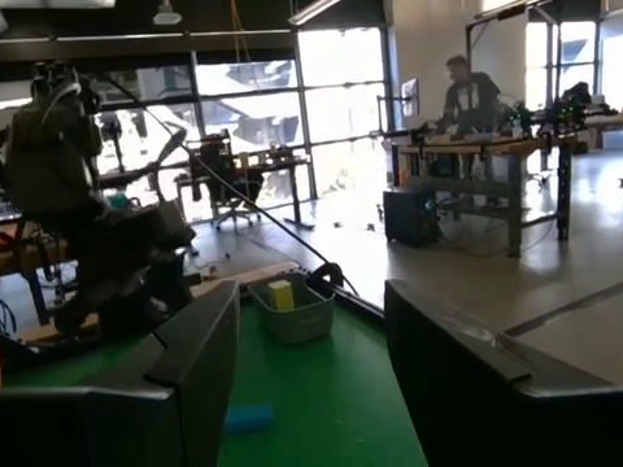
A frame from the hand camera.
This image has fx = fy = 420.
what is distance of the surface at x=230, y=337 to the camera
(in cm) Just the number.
8.7
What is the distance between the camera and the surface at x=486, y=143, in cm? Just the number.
148.4
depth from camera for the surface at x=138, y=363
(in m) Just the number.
0.062
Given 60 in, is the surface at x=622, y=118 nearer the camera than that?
no
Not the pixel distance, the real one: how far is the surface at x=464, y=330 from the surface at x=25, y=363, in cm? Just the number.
50.8
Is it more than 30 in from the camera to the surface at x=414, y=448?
no
